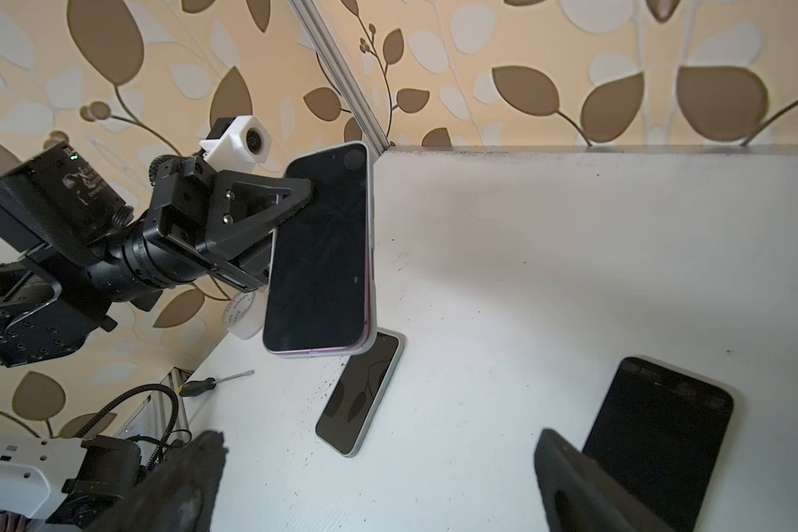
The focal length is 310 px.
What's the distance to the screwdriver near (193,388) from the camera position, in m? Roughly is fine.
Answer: 0.60
